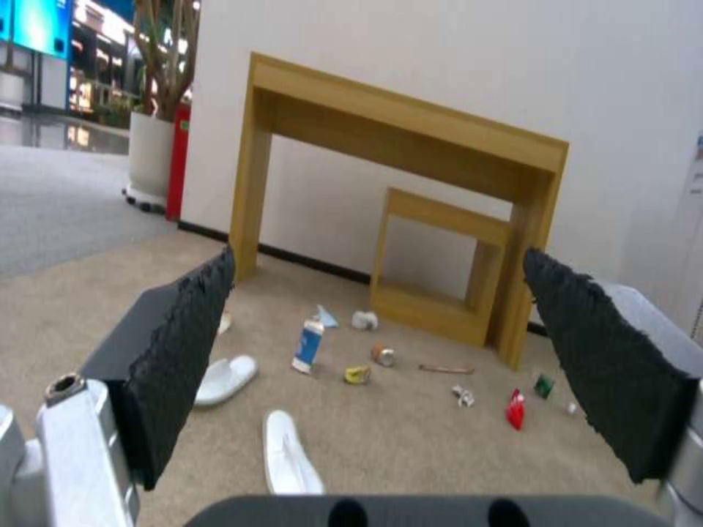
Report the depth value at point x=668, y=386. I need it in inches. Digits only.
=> 2.9
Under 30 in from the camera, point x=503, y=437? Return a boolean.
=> false
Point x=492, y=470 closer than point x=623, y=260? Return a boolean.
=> true
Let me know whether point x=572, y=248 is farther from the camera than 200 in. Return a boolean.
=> false
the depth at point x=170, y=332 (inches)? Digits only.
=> 3.2
